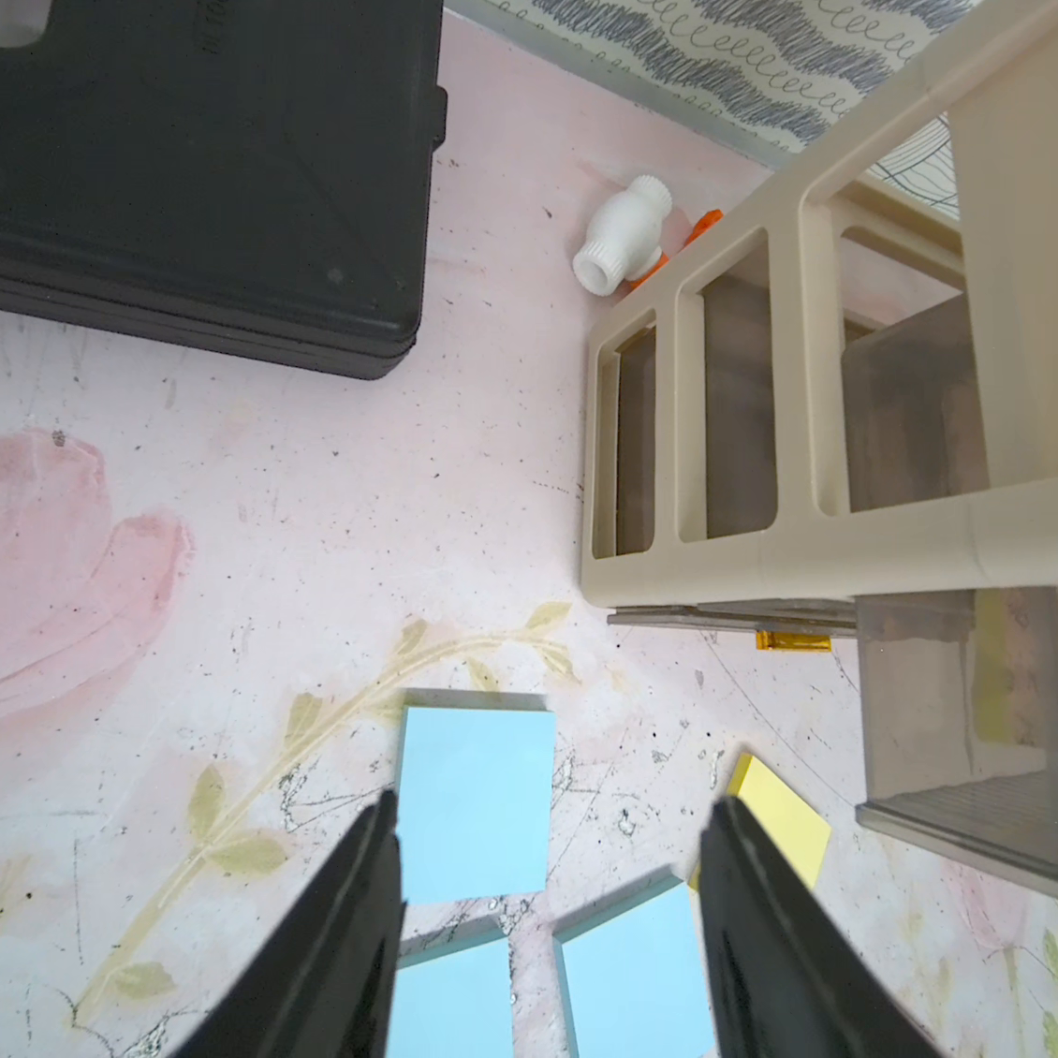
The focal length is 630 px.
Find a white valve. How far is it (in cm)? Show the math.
Pixel: (618, 252)
Edge pixels: (578, 278), (671, 198)
Apparent size = sqrt((671 - 578)**2 + (278 - 198)**2) = 123 px
True size ~ 7.4 cm
Distance = focal length * true size / apparent size = 630 * 7.4 / 123 = 37.9 cm
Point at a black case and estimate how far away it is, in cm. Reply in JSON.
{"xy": [163, 174], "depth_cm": 23.2}
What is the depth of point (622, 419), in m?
0.347
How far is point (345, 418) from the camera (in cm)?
31.1
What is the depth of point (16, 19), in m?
0.271
